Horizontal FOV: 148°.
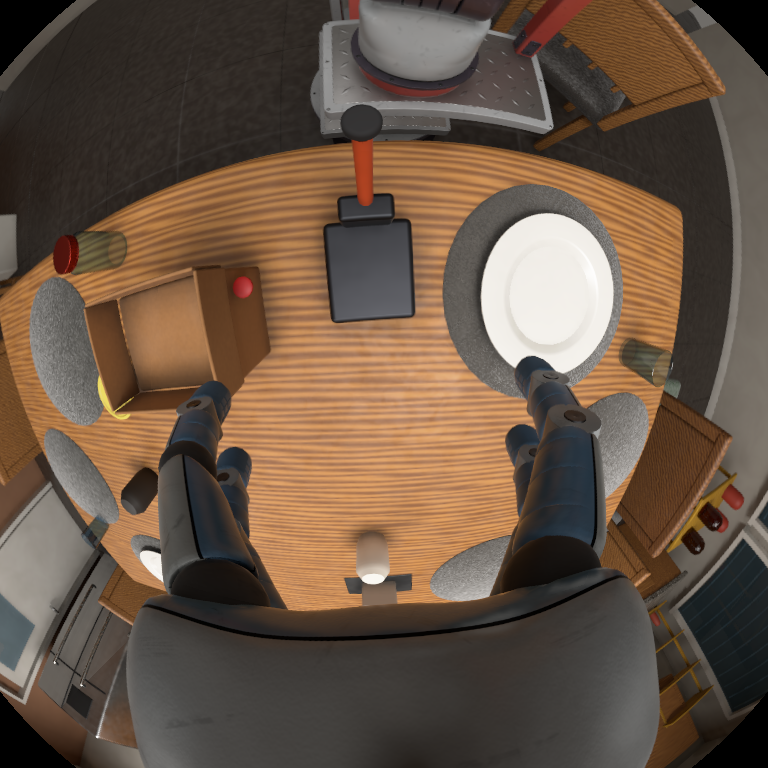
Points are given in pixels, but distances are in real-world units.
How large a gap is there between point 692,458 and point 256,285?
1.166m

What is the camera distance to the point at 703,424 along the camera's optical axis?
1.632ft

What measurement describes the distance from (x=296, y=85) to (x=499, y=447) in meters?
1.498

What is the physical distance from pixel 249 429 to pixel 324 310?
0.801ft

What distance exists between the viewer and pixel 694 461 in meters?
0.512

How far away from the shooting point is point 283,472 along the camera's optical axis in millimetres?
510

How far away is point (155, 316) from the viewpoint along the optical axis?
0.273 m

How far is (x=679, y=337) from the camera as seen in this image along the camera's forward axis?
1.266m

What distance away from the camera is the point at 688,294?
1150 millimetres

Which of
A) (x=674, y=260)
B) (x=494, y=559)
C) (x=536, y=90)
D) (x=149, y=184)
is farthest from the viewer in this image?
(x=149, y=184)

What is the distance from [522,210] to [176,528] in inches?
19.03

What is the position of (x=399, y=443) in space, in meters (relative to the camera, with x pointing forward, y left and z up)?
(0.495, -0.026, -0.101)

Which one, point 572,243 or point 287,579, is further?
point 287,579

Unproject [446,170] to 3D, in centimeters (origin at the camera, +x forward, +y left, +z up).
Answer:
(33.2, -8.7, 29.7)

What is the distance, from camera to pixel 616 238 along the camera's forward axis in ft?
1.201

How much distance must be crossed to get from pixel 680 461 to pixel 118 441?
153.0cm

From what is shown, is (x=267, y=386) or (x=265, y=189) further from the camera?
(x=267, y=386)

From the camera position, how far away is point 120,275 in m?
0.347

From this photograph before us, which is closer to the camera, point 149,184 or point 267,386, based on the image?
point 267,386

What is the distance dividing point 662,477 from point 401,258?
3.426ft

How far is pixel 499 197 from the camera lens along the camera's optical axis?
343 mm

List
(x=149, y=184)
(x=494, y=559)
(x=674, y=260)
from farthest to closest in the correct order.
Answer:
(x=149, y=184)
(x=494, y=559)
(x=674, y=260)

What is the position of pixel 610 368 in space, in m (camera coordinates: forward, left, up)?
(0.463, -0.444, 0.030)
